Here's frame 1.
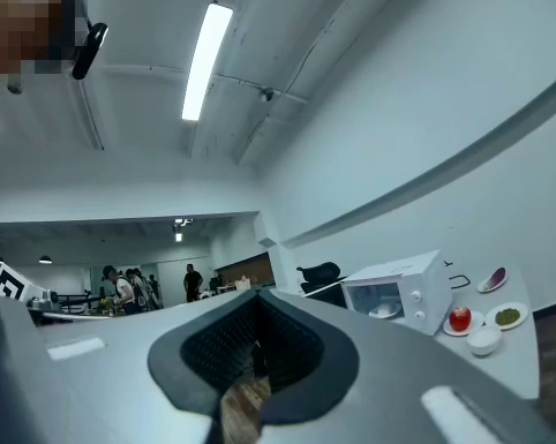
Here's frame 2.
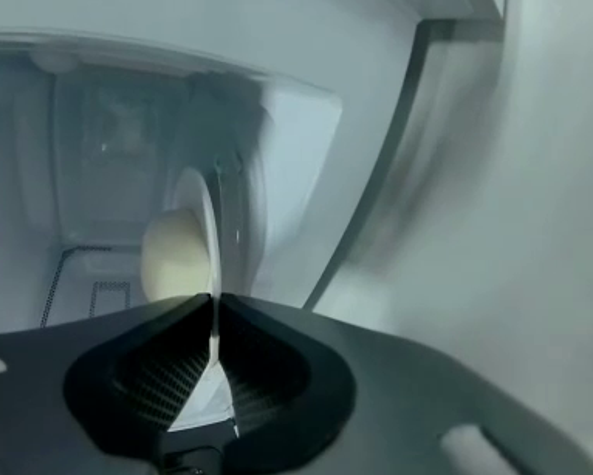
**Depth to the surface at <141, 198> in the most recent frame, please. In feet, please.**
1.0 ft

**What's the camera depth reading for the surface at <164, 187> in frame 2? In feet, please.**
1.0 ft

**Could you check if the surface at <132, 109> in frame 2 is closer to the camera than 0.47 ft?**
nope

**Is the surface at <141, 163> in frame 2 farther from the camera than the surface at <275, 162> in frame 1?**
nope

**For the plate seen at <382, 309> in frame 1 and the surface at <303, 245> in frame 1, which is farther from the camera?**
the surface at <303, 245> in frame 1

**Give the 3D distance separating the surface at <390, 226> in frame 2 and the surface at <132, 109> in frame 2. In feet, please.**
1.0 ft

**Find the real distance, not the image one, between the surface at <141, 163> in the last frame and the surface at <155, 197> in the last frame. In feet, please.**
0.2 ft

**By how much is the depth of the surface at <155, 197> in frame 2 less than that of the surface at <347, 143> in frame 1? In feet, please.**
4.6 ft

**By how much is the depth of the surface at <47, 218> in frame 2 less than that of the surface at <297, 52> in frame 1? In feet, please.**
4.1 ft

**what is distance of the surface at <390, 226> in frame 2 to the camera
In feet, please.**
0.4 ft

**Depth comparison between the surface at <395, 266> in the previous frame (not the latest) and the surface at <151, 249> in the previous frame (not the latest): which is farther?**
the surface at <151, 249> in the previous frame (not the latest)

